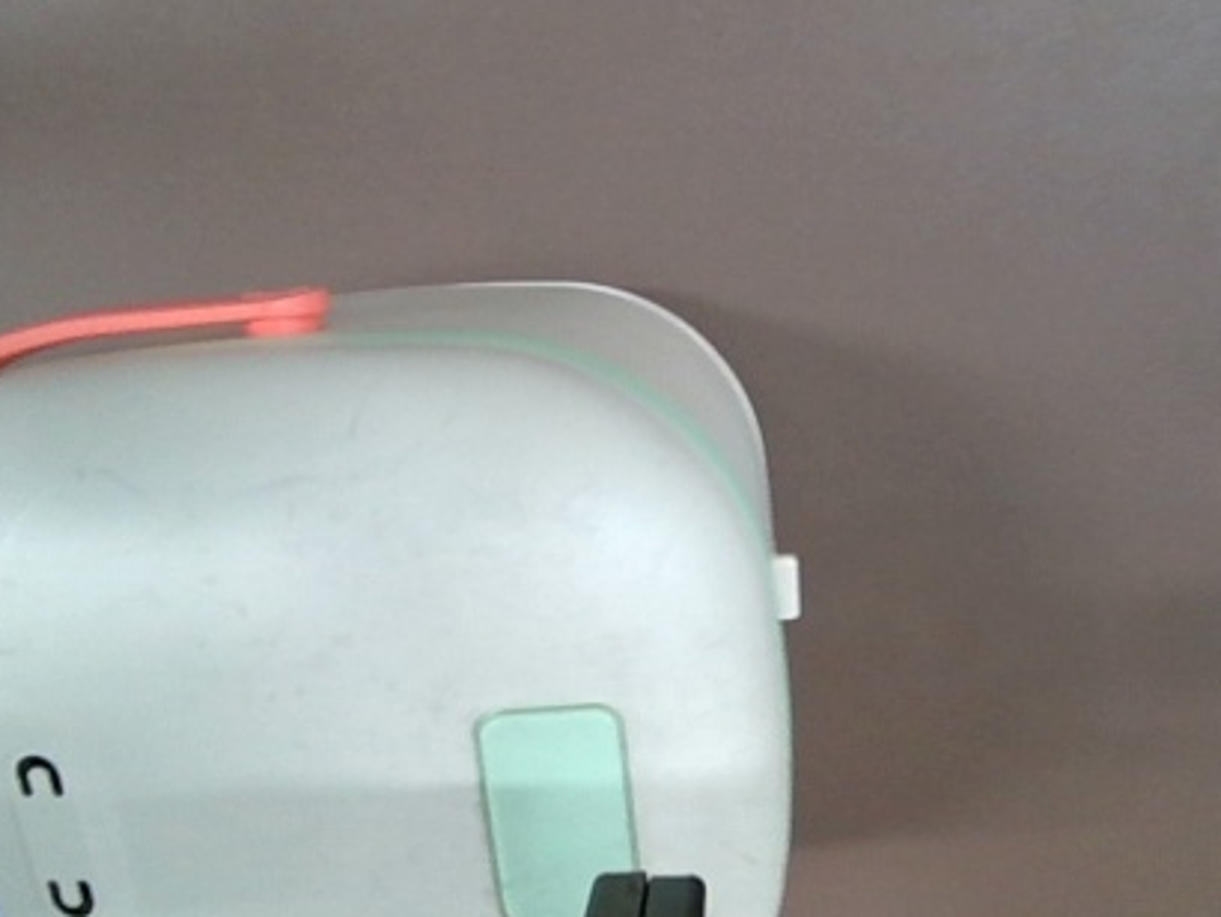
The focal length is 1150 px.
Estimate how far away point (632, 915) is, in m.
0.136
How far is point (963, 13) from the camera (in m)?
0.326
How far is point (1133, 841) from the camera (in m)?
0.404
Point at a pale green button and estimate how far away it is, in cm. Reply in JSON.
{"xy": [555, 781], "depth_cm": 20.3}
